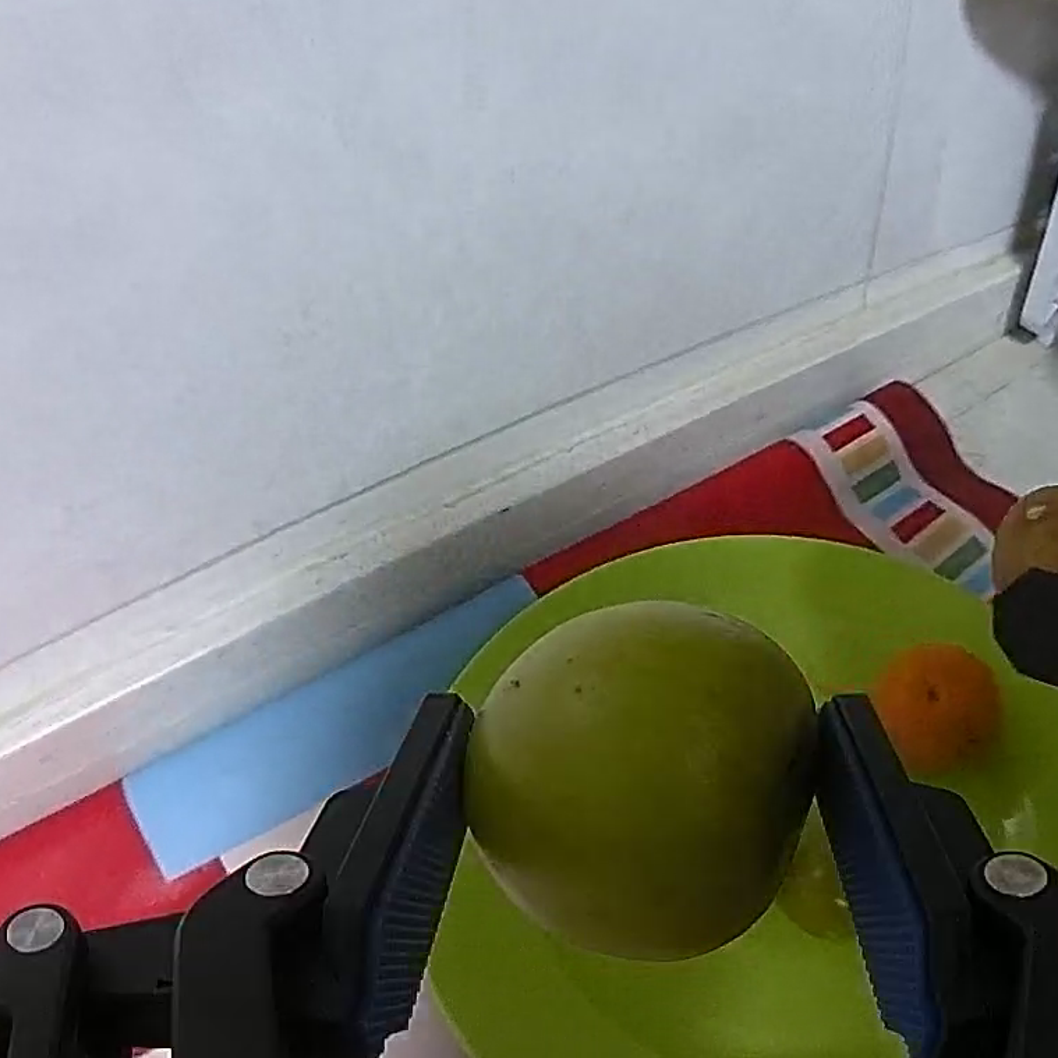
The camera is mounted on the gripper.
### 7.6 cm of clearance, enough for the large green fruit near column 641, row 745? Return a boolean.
true

